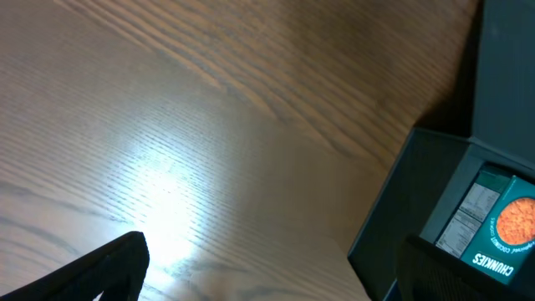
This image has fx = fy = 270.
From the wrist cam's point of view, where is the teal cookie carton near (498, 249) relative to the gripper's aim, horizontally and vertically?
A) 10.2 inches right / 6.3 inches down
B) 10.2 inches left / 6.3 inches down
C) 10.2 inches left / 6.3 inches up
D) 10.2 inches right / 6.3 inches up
A

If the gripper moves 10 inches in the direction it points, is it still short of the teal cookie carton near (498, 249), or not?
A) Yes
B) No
B

